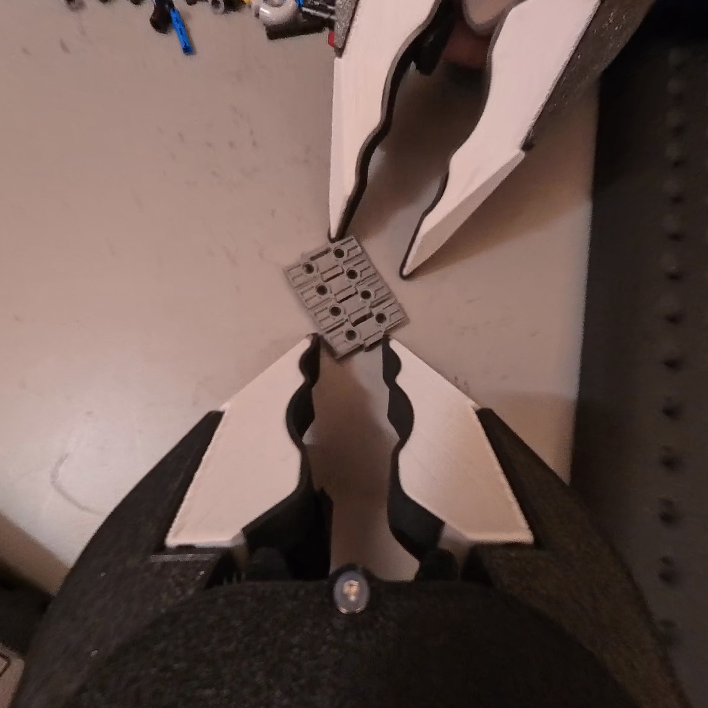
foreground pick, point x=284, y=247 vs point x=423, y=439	Point x=423, y=439
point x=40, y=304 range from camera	14.8 cm
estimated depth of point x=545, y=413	15.9 cm
